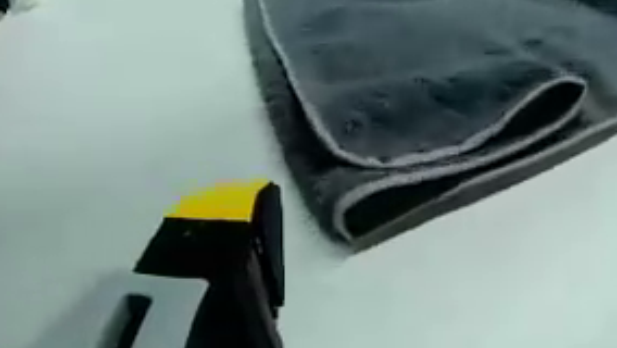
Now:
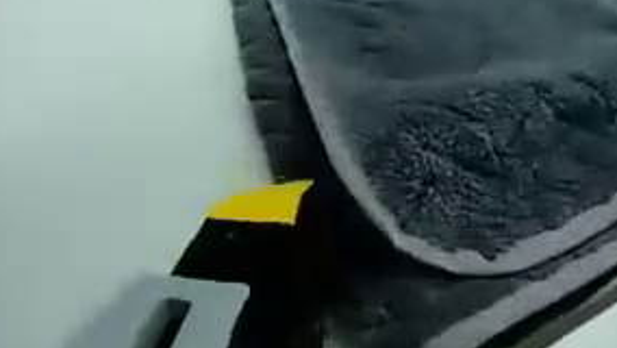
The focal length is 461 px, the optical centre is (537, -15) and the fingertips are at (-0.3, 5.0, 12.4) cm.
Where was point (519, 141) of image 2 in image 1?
[407, 108]
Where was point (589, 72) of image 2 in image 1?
[458, 74]
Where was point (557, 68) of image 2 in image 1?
[441, 73]
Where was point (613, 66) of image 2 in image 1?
[475, 70]
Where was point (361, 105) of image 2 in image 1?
[326, 94]
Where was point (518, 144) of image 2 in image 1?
[406, 109]
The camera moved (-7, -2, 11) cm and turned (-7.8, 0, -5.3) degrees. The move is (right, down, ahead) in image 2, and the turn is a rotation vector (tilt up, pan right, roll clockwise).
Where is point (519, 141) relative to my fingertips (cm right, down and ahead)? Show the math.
Same point in image 1: (407, 108)
Lens distortion: too large to triangulate
Estimated depth ~ 13.3 cm
Right of the camera ~ -0.5 cm
Down from the camera ~ 4.7 cm
Offset = (right, down, depth) - fingertips = (-0.5, 4.7, 13.3) - (-0.3, 5.0, 12.4) = (-0.2, -0.3, 0.9) cm
Would closing now pinch that exact spot? maybe
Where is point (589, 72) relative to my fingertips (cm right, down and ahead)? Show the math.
Same point in image 1: (458, 74)
Lens distortion: small
Without the rotation = (458, 74) rotated by (7.8, 0, 5.3) degrees = (454, 3)
Shift in x = 454 - 589 = -135 px
Pixels from centre = 454 - 537 = -83 px
Depth = (focal length * move right - pixels from centre * move ahead) / shift = (461 * (-7) - (-83) * 11) / (-135) = (-3227 - (-913)) / (-135) = -2314 / (-135) = 17.1 cm
Right of the camera = (x - centre x) * depth / focal length = (589 - 537) * 17.1 / 461 = 1.9 cm
Down from the camera = (y - centre y) * depth / focal length = (72 - (-15)) * 17.1 / 461 = 3.2 cm
Offset = (right, down, depth) - fingertips = (1.9, 3.2, 17.1) - (-0.3, 5.0, 12.4) = (2.2, -1.8, 4.7) cm
Would closing now pinch that exact spot? no
